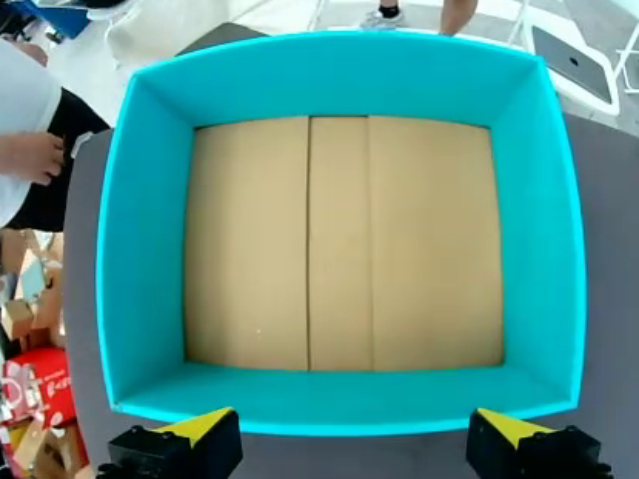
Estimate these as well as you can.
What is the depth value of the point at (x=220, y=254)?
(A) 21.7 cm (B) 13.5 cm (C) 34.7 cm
(C) 34.7 cm
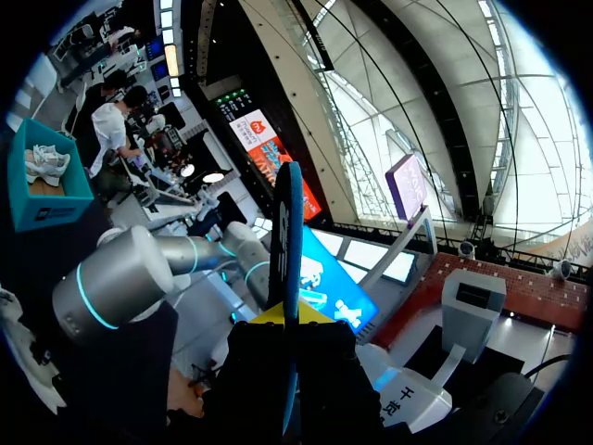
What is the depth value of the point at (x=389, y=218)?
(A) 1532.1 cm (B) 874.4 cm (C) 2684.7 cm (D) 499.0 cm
(D) 499.0 cm
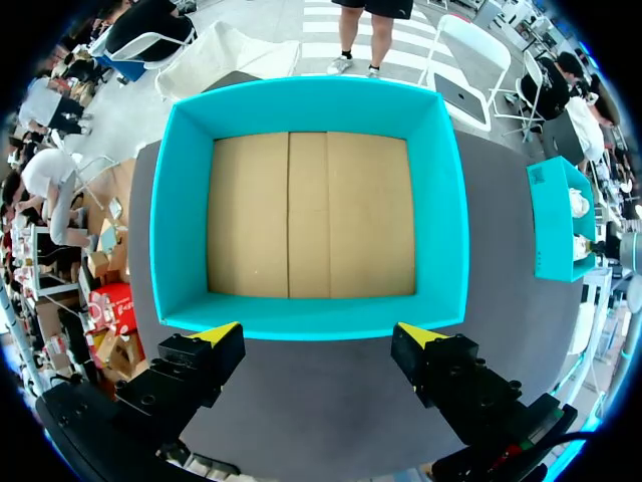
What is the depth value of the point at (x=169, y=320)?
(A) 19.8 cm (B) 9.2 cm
(A) 19.8 cm
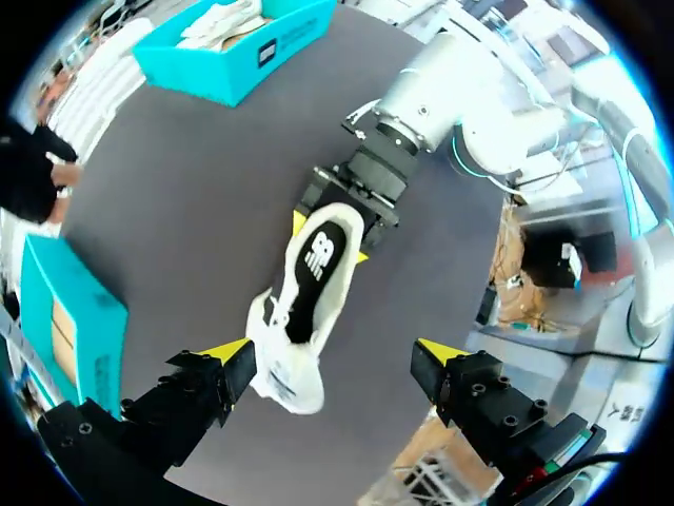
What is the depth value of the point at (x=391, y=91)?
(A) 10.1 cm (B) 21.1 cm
(B) 21.1 cm
